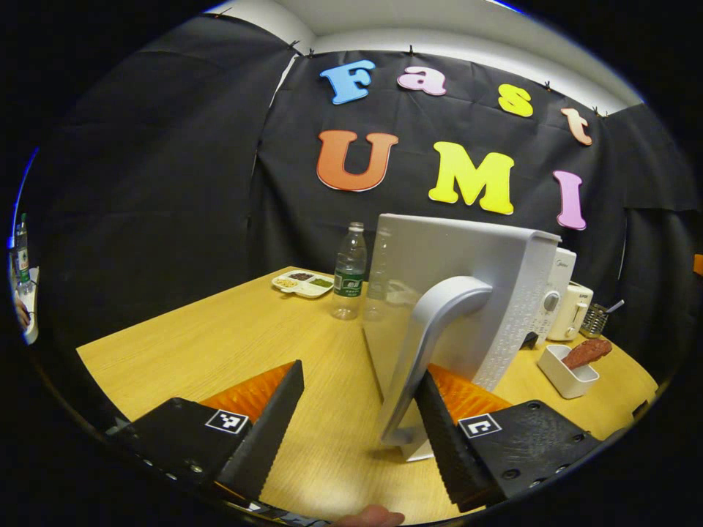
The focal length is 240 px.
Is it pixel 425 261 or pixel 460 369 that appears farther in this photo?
pixel 425 261

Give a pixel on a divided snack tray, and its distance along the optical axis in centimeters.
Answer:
[302,283], 59.6 centimeters

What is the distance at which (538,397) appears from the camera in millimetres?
204

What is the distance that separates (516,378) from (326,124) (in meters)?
1.064

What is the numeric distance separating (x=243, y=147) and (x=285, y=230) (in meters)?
0.418

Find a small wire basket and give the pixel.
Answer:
(594, 318)

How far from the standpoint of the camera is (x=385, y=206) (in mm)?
809

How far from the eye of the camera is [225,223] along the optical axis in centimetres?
75.3

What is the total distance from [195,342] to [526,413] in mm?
390

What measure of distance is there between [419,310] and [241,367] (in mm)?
265

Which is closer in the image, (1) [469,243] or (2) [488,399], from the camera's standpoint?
(2) [488,399]

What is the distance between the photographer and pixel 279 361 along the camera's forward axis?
0.959ft

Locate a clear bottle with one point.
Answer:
[348,272]

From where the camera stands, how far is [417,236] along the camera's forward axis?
0.208 metres

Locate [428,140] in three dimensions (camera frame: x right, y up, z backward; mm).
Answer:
(285, 545, -753)

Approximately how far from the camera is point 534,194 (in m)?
0.675

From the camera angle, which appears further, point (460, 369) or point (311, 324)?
point (311, 324)

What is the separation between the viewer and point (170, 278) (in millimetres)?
606

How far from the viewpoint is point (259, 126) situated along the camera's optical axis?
29.04 inches

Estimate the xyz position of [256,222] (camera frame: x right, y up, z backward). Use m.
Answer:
(-0.372, 0.180, -0.851)
